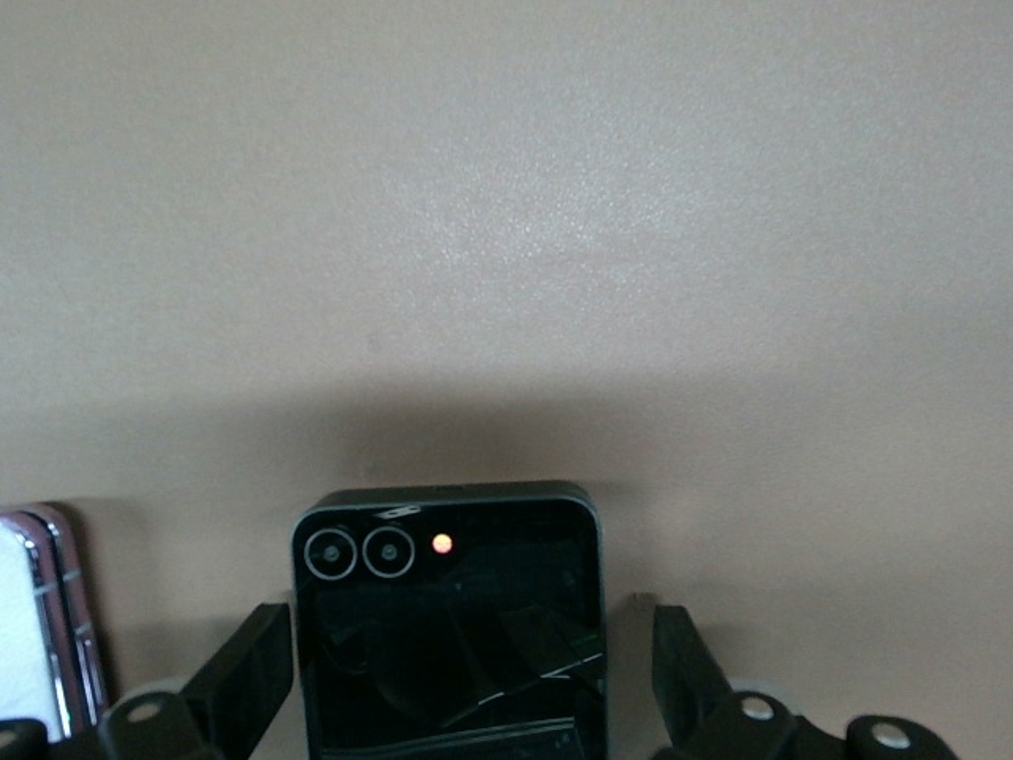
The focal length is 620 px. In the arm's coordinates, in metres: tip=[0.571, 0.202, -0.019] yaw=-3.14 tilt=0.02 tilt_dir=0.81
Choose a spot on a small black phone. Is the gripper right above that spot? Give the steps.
Small black phone: pixel (451, 618)
Spot straight below the gripper: (472, 618)
Error right in the picture ≈ -0.002 m
Error up in the picture ≈ 0.014 m
Picture right, in the arm's axes = (cos(yaw), sin(yaw)) = (cos(-3.14), sin(-3.14)) = (-1.000, -0.002)
Picture up, in the arm's axes = (-sin(yaw), cos(yaw)) = (0.002, -1.000)
Move = error right * picture right + error up * picture up = -0.002 * (-1.000, -0.002) + 0.014 * (0.002, -1.000) = (0.002, -0.014) m
Target = tip + move = (0.571, 0.202) + (0.002, -0.014) = (0.573, 0.188) m
Length of the move = sqrt(0.002^2 + (-0.014)^2) = 0.014 m
Lined up (within 0.02 m)? 0.014 < 0.02, so yes
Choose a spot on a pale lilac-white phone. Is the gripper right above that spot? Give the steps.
Pale lilac-white phone: pixel (41, 618)
Spot straight below the gripper: (472, 618)
Error right in the picture ≈ -0.095 m
Error up in the picture ≈ 0.014 m
Picture right, in the arm's axes = (cos(yaw), sin(yaw)) = (cos(-3.14), sin(-3.14)) = (-1.000, -0.002)
Picture up, in the arm's axes = (-sin(yaw), cos(yaw)) = (0.002, -1.000)
Move = error right * picture right + error up * picture up = -0.095 * (-1.000, -0.002) + 0.014 * (0.002, -1.000) = (0.095, -0.014) m
Target = tip + move = (0.571, 0.202) + (0.095, -0.014) = (0.666, 0.188) m
Length of the move = sqrt(0.095^2 + (-0.014)^2) = 0.096 m
Lined up (within 0.02 m)? 0.096 >= 0.02, so no
